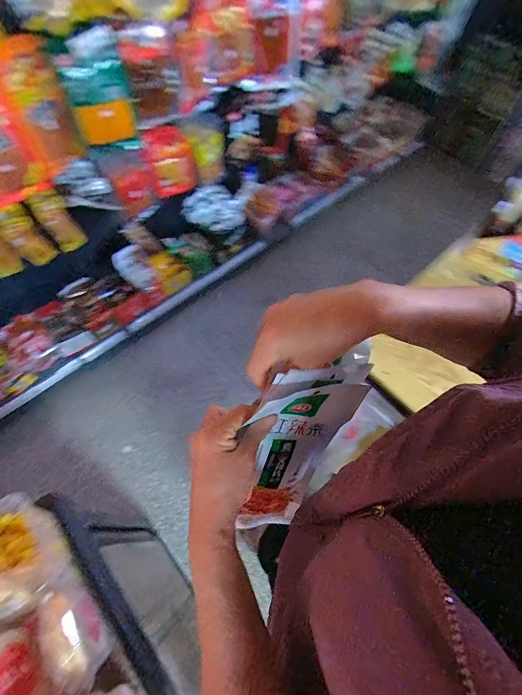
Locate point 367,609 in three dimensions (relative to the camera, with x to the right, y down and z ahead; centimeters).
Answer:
(5.9, 14.5, 19.1)

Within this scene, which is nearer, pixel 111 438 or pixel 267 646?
pixel 267 646

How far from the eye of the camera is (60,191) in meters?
1.16

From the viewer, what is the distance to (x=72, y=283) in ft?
4.36

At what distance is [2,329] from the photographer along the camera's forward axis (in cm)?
128.4

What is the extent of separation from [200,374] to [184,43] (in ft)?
3.87

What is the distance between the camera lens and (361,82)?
185.8 cm

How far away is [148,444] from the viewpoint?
1.46 metres

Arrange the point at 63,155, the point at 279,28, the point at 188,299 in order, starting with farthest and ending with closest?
1. the point at 188,299
2. the point at 279,28
3. the point at 63,155

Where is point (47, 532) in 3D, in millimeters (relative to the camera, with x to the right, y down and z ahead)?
(-356, 309, 577)

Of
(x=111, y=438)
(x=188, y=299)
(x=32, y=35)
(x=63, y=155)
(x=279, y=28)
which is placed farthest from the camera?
(x=188, y=299)

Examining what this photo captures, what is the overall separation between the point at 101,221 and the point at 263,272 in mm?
749

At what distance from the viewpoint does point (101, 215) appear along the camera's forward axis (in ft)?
4.43

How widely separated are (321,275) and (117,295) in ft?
3.42

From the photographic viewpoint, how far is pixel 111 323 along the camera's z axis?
1453 millimetres

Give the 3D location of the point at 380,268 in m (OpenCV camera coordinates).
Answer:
(0.640, -0.425, 1.854)

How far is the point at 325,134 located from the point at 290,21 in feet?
2.51

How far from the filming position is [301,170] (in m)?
1.91

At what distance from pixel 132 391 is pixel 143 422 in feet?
0.48

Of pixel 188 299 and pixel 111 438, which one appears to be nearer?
pixel 111 438

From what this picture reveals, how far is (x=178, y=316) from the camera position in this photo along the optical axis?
1.59 metres

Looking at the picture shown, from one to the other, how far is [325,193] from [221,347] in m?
1.11
